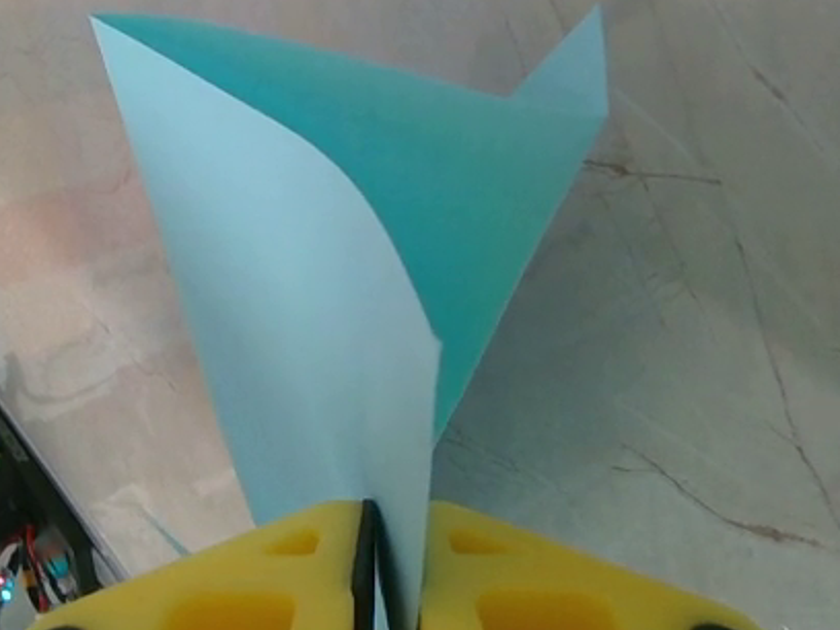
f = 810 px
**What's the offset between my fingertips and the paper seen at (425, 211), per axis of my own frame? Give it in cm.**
0.5 right; 3.1 up; 2.3 forward

